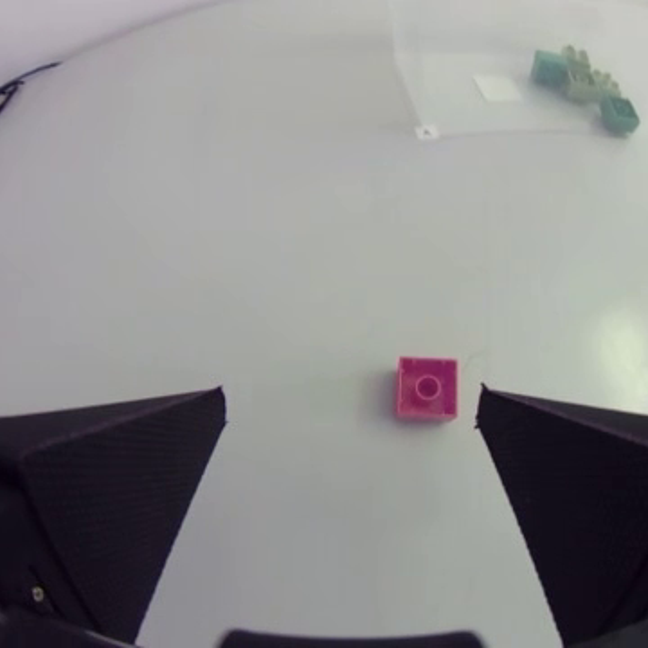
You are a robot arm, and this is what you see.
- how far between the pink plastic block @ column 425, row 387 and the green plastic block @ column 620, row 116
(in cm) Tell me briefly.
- About 31.5 cm.
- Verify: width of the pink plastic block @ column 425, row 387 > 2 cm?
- Yes
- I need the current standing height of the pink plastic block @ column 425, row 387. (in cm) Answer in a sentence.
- It stands 2.2 cm high.
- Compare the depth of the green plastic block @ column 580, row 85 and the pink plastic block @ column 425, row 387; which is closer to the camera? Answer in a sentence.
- The pink plastic block is closest.
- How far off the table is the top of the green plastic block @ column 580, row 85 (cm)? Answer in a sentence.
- Its top is 2.6 cm up.
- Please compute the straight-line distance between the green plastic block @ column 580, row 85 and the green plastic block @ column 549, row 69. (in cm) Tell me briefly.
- Approximately 3.5 cm.
